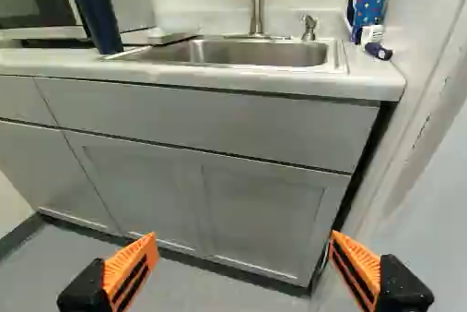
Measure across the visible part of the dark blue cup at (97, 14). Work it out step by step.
Physical size ≈ 8.4 cm
Opposite edges: (82, 18), (113, 10)
Apparent size = √((113 − 82)² + (18 − 10)²) = 32 px
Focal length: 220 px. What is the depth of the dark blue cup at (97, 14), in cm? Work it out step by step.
Distance = focal length × physical size ÷ apparent size = 220 × 8.4 ÷ 32 = 57.8 cm
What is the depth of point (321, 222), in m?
0.622
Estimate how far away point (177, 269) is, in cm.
95.3
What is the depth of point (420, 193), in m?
0.341
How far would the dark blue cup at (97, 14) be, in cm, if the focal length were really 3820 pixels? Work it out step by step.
Distance = focal length × physical size ÷ apparent size = 3820 × 8.4 ÷ 32 = 1002.8 cm
